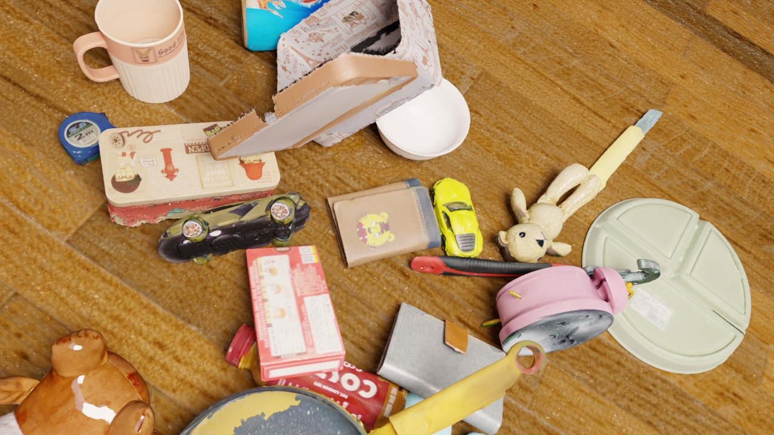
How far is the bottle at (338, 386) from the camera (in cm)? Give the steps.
Opposite edges: (232, 339), (399, 411)
Real span across the line of sight ~ 17.7 cm
Apparent span = sqrt((399 - 232)**2 + (411 - 339)**2) = 182 px
Focal length ~ 550 px
Depth = focal length * real span / apparent span = 550 * 17.7 / 182 = 53.5 cm
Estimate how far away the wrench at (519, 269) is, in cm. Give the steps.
Opposite edges: (411, 267), (660, 272)
Real span across the line of sight ~ 27.9 cm
Apparent span = sqrt((660 - 411)**2 + (272 - 267)**2) = 249 px
Depth = focal length * real span / apparent span = 550 * 27.9 / 249 = 61.6 cm
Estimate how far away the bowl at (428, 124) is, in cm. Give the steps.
Opposite edges: (390, 149), (466, 101)
Real span across the line of sight ~ 10.9 cm
Apparent span = sqrt((466 - 390)**2 + (149 - 101)**2) = 90 px
Depth = focal length * real span / apparent span = 550 * 10.9 / 90 = 66.6 cm
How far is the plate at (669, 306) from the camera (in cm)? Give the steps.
Opposite edges: (665, 199), (665, 370)
Real span across the line of sight ~ 21.4 cm
Apparent span = 370 - 199 = 171 px
Depth = focal length * real span / apparent span = 550 * 21.4 / 171 = 68.8 cm
